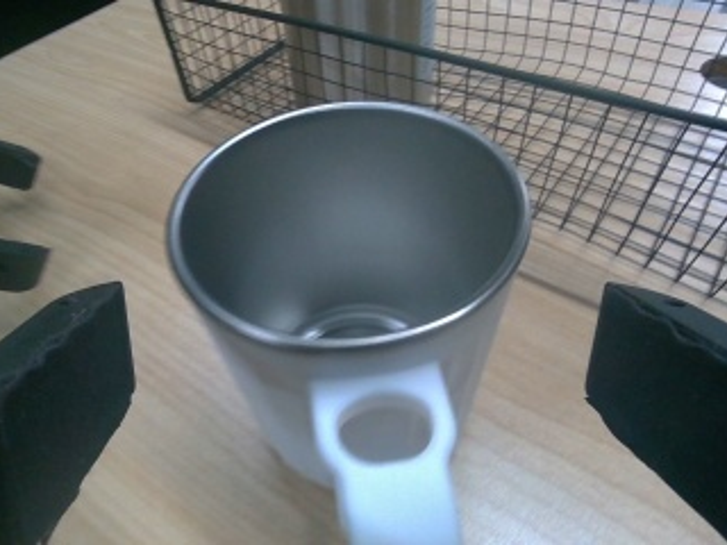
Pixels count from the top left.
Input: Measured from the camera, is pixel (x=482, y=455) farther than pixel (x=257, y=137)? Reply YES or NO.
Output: YES
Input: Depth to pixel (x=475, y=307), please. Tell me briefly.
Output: That's 3.8 in.
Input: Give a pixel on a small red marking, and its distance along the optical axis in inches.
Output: There isn't a small red marking in this view.
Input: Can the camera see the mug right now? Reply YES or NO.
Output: YES
